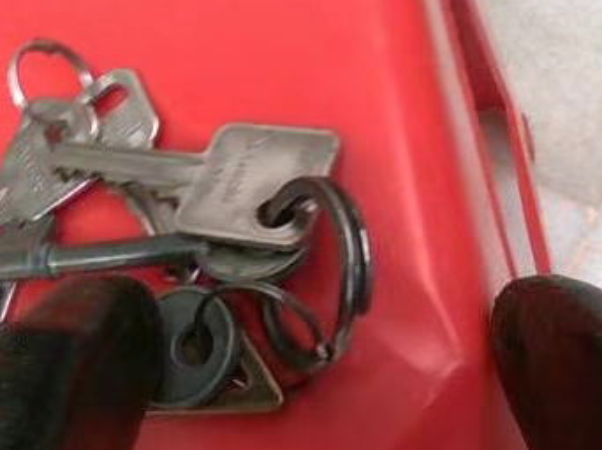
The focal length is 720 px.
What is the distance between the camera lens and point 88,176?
0.401ft

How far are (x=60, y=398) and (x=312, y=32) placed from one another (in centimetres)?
8.0

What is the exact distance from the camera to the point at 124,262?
11.0cm

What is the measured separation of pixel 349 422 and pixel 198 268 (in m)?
0.032

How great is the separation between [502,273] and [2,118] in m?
0.096

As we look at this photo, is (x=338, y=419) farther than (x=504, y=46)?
No

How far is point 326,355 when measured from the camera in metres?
0.098

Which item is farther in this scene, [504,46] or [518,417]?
[504,46]

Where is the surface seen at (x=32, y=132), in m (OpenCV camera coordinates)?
(-0.049, -0.017, 0.129)

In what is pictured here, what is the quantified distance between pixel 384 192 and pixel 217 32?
0.145 ft

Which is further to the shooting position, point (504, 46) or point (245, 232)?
point (504, 46)

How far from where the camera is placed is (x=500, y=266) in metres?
0.118

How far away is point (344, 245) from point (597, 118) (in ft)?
1.691

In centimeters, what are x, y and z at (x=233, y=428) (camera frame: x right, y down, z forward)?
(-1.0, 3.0, 10.4)

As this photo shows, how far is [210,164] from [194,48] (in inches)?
1.10

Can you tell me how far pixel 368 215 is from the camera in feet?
0.358

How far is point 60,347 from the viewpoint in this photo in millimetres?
71

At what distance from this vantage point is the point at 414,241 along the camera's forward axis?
10.6cm

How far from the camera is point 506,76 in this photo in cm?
58.8

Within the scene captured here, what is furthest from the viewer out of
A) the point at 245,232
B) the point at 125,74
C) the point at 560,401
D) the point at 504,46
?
the point at 504,46

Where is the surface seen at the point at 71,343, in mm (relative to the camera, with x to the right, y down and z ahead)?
(-23, 12, 72)

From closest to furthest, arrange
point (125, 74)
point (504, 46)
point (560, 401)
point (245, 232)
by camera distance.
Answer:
1. point (560, 401)
2. point (245, 232)
3. point (125, 74)
4. point (504, 46)

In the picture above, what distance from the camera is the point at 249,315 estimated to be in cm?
10.4
